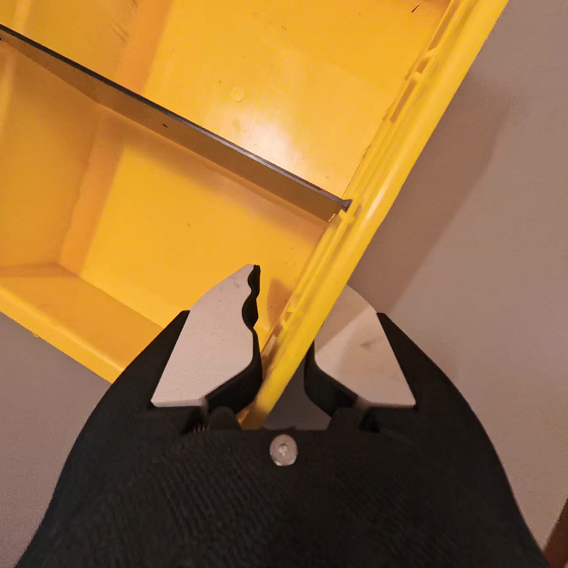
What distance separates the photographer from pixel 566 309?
0.15 meters

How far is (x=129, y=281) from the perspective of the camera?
0.19m

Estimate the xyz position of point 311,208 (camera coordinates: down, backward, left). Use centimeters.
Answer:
(-4.4, -13.9, -1.6)

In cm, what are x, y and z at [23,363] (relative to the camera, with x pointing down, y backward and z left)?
(7.4, -22.1, 24.1)

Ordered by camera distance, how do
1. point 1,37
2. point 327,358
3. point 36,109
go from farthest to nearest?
point 36,109 → point 1,37 → point 327,358

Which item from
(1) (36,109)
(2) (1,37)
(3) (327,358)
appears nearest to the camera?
(3) (327,358)

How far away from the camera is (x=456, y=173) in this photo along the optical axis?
0.16m

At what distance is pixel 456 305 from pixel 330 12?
0.645 ft

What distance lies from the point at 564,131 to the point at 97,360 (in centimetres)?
31.5

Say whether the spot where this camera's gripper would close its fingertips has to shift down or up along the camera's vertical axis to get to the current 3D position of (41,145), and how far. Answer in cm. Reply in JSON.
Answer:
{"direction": "up", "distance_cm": 8.0}

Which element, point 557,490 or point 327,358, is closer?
point 327,358

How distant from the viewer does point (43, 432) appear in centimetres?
22.1

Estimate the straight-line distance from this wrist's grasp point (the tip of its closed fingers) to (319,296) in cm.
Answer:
7.0

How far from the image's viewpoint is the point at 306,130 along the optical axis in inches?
5.84

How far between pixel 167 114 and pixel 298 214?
8.5cm

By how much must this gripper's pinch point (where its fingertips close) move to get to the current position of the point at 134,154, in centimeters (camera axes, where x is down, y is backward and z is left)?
(-8.6, -2.9, 10.9)

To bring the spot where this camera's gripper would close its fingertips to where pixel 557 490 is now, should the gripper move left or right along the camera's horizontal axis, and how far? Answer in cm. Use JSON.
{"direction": "right", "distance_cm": 17.9}

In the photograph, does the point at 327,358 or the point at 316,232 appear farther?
the point at 316,232

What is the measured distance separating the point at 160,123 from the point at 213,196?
4.8 centimetres

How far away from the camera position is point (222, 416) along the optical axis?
59 mm

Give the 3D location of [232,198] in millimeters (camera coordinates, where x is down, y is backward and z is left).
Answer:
(-59, -164, 36)

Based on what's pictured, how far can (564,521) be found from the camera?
0.514ft

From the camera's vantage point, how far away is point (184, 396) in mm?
64

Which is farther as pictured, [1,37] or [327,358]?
[1,37]

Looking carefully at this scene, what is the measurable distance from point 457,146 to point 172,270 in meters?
0.21

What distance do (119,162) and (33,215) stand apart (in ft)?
0.22

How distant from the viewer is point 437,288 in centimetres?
16.1
